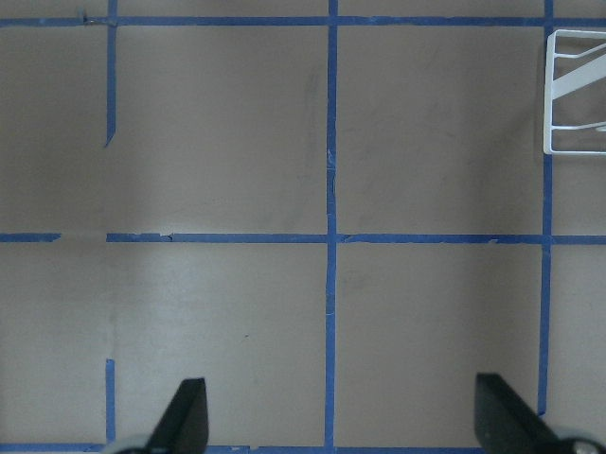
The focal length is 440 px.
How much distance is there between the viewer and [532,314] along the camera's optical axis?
487 millimetres

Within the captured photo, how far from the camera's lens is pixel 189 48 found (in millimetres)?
483

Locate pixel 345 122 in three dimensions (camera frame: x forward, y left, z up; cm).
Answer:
(48.4, -4.4, 11.5)

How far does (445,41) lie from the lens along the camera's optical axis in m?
0.481

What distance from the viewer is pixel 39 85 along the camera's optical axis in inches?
19.10

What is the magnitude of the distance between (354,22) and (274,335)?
1.169ft

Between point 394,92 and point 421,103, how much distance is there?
3.3cm

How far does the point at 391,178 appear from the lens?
1.590ft

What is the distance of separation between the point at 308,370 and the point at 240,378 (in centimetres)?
7.6

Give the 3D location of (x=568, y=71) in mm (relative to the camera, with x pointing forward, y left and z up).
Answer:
(478, -288, 170)

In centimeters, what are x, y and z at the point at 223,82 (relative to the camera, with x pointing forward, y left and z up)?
(48.4, 8.9, 15.9)

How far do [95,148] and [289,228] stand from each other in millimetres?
232

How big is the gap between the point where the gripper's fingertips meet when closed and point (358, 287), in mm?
331

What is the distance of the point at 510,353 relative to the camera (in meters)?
0.489

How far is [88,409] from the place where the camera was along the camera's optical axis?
0.494 meters

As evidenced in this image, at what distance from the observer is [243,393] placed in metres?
0.492

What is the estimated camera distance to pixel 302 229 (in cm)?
48.7

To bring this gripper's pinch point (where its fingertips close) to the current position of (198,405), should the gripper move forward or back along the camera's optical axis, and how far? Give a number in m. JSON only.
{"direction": "back", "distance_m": 0.025}

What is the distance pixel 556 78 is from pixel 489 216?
167 mm

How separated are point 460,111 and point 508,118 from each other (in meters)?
0.054

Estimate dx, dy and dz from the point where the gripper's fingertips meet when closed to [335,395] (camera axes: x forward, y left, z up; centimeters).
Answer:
(33.1, -2.2, -13.1)

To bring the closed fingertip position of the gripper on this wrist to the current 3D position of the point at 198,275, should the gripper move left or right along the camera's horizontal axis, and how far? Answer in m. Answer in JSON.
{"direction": "left", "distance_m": 0.130}
